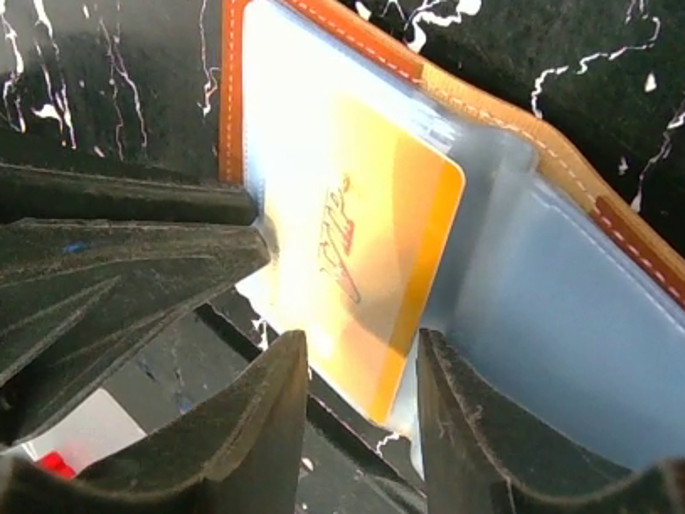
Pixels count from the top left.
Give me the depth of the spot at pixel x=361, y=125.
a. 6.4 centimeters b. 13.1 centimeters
b

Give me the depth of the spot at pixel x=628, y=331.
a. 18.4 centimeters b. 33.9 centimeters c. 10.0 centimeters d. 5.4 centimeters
c

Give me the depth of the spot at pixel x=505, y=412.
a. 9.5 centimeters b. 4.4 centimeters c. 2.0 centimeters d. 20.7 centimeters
a

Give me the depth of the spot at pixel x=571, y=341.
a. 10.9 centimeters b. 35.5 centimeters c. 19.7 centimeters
a

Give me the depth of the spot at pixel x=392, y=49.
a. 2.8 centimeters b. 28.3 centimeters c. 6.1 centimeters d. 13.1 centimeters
d

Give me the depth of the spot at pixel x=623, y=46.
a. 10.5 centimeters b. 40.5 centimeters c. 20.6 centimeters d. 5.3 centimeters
a

